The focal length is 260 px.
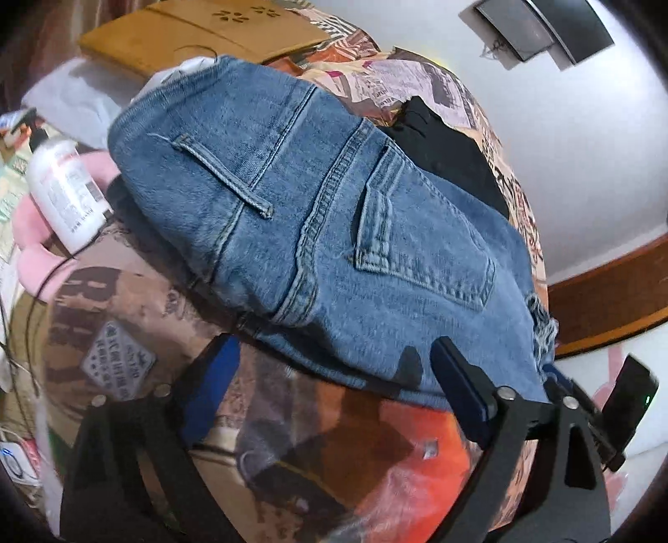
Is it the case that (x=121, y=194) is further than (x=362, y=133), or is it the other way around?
(x=362, y=133)

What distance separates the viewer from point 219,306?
0.351 ft

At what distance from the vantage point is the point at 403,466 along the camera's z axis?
0.09m

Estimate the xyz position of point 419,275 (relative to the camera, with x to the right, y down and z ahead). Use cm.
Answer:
(4.9, 0.3, 14.5)

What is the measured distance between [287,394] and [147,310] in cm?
6.9

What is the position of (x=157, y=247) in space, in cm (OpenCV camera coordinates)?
(-8.4, -1.0, 9.9)

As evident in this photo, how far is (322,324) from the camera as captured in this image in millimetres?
103

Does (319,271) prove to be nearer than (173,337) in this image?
No

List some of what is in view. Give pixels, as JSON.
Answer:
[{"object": "white bottle", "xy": [67, 188]}]

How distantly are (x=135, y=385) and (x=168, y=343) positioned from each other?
0.90 inches

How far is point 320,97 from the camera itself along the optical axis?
6.19 inches

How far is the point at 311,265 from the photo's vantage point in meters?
0.11

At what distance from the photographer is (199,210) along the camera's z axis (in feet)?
0.30

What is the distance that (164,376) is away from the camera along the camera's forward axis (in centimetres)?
7.6

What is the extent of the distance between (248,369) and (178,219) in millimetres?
68

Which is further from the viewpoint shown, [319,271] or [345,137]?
[345,137]

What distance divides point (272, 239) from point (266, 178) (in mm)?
33

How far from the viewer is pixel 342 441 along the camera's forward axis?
0.10m
